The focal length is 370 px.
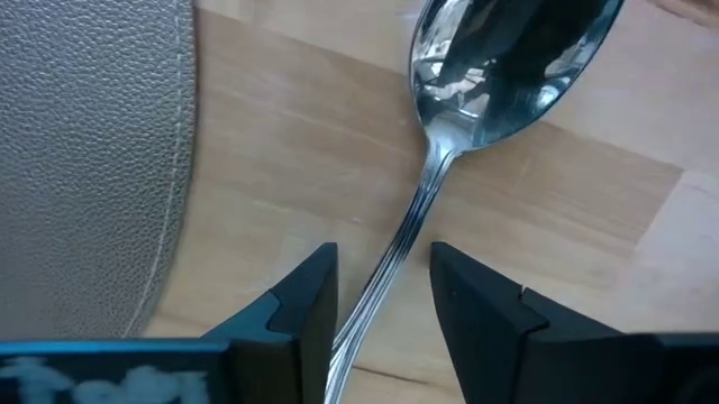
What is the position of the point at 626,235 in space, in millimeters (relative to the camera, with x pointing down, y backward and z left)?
(11, -110, -81)

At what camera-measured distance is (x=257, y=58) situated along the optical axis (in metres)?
0.090

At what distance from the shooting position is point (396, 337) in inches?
4.81

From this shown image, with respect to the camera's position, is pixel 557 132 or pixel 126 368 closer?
pixel 126 368

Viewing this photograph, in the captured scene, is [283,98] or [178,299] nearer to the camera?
[283,98]

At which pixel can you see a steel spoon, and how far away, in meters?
(507, 67), 0.082 meters

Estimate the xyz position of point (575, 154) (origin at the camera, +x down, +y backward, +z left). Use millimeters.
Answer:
(-13, -100, -60)

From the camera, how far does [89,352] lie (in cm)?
3.3

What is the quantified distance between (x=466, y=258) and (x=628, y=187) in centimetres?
5.5

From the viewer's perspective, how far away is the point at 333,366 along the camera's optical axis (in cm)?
12.2

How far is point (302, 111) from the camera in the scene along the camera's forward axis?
95mm

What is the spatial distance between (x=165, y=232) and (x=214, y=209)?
0.053 ft

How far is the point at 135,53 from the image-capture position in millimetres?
88

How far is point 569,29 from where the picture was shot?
7.8 cm

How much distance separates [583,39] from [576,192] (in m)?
0.044

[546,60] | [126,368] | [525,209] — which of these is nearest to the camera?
[126,368]

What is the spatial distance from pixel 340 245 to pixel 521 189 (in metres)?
0.055

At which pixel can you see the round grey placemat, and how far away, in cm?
[91,146], 9.5 cm

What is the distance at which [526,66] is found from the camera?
8.2cm
